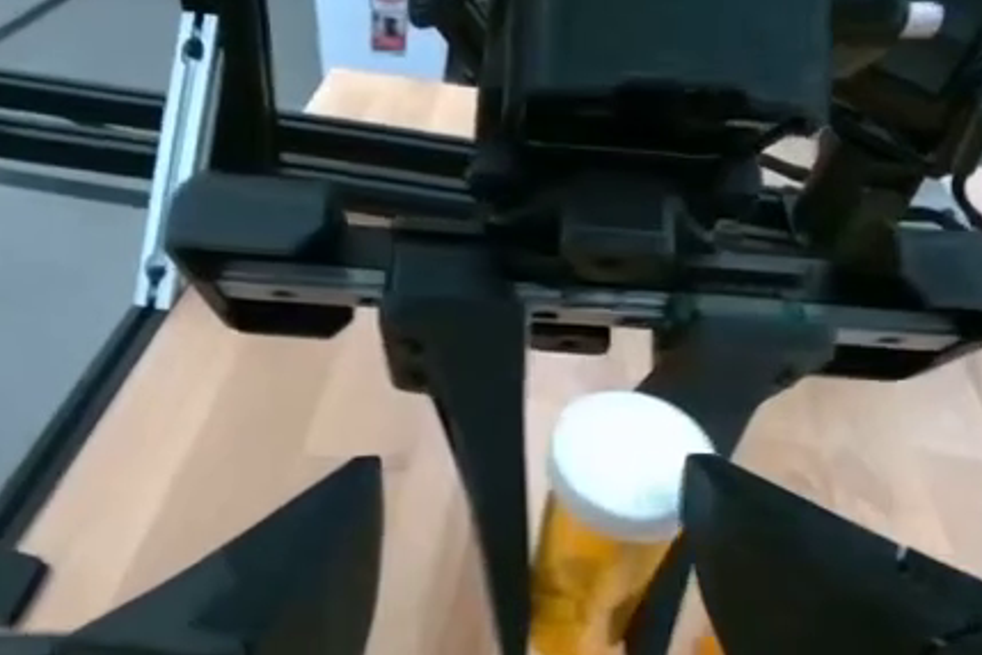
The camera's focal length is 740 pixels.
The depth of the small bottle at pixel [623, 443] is 123 mm.
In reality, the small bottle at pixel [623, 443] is 21 mm wide.
